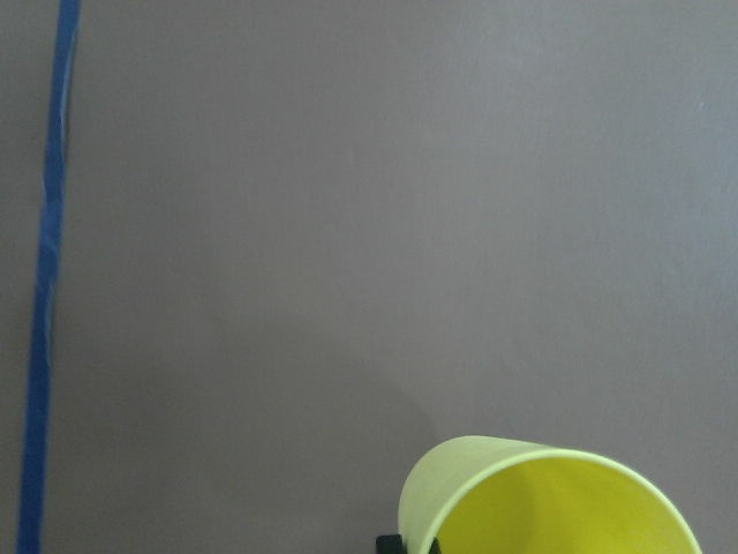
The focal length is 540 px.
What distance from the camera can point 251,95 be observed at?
282 mm

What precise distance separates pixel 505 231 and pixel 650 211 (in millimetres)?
88

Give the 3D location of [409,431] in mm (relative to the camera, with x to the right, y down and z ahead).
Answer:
(20, 74, 264)

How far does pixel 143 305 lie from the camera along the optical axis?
25.7 centimetres

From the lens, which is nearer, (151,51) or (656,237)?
(151,51)

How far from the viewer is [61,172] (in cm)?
26.3

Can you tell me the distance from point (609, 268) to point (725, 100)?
133 millimetres

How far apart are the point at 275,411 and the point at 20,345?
0.398 feet

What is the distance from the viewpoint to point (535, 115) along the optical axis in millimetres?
303

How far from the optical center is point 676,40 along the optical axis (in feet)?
1.054

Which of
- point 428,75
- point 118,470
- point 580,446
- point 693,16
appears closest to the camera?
point 118,470

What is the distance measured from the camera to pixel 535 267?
288mm

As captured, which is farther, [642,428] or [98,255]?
[642,428]

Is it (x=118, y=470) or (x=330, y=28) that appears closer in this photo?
(x=118, y=470)

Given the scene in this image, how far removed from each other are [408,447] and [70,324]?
0.171 meters

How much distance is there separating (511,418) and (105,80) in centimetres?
26.9

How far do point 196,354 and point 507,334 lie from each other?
0.514 ft

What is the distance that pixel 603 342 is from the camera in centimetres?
28.6

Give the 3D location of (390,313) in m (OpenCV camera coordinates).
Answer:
(0.011, 0.017, 0.273)

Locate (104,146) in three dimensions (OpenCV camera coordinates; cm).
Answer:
(-13.3, -6.7, 26.8)

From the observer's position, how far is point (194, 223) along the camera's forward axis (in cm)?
26.7

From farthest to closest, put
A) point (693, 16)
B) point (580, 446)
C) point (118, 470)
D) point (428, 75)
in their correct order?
point (693, 16) > point (428, 75) > point (580, 446) > point (118, 470)

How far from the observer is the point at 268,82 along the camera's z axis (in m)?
0.284
